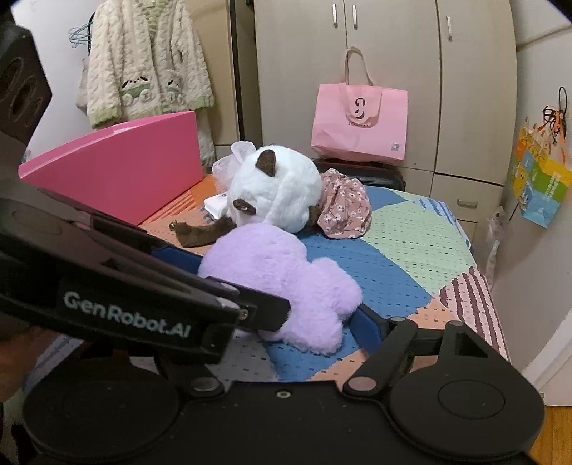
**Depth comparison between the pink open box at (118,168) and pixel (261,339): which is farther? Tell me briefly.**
Farther: the pink open box at (118,168)

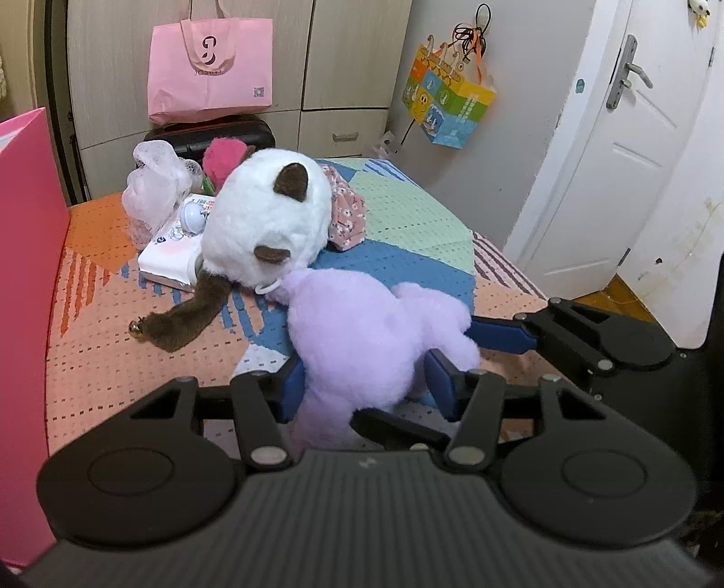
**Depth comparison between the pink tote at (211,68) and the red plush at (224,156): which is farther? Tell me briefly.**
Farther: the pink tote

